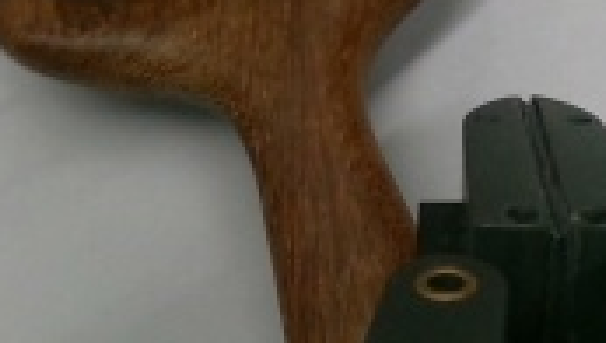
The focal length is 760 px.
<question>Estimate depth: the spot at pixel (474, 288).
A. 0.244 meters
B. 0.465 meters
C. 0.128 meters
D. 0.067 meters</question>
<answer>D.</answer>
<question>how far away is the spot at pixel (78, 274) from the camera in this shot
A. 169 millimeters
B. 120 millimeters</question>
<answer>B.</answer>
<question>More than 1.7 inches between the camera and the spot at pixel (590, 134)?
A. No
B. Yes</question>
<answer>B.</answer>
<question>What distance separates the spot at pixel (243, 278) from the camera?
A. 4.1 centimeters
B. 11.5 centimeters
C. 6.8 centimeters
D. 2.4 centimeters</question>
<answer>B.</answer>
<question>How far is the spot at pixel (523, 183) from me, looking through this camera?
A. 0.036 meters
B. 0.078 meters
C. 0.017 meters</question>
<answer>B.</answer>
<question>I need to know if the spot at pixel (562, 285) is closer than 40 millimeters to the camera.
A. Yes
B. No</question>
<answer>B.</answer>
